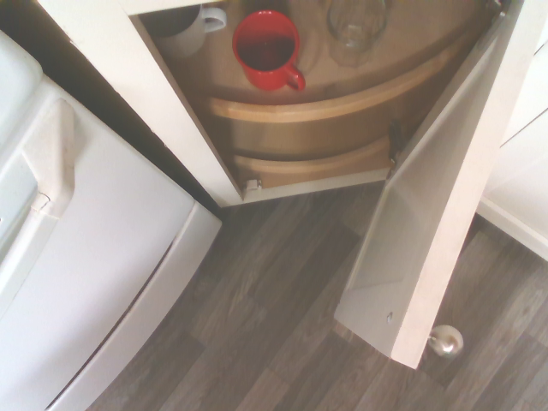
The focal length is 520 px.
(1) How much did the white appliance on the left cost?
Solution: The photo can't show what the white appliance cost.
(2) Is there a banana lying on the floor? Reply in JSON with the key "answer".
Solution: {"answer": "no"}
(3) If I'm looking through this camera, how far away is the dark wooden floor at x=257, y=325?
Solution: 1.127 m
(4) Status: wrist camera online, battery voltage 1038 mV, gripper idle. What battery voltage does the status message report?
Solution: 1038 mV
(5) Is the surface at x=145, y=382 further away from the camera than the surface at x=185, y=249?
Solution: yes
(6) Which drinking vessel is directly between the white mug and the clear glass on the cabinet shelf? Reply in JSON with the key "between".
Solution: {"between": "red mug"}
